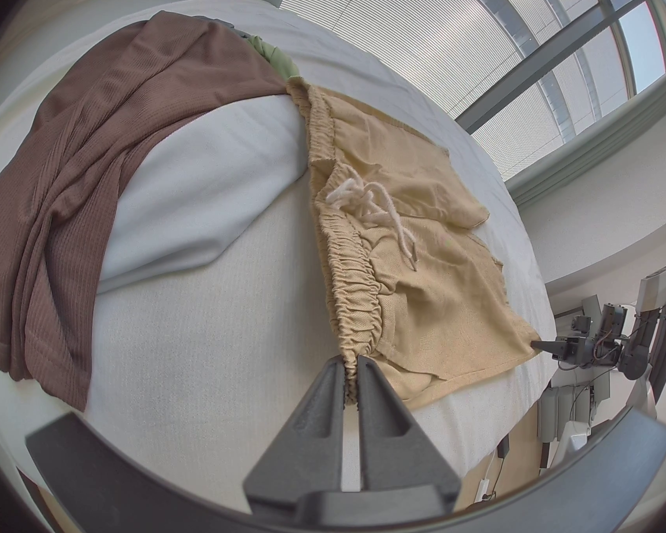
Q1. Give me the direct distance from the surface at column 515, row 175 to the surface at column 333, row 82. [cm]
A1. 183.3 cm

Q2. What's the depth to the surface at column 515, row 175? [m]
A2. 1.229 m

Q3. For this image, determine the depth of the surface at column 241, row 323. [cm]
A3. 13.5 cm

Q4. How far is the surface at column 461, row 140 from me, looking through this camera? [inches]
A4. 29.0 in

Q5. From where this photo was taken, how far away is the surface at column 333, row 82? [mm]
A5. 321 mm

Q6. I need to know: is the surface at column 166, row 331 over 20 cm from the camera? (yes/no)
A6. No

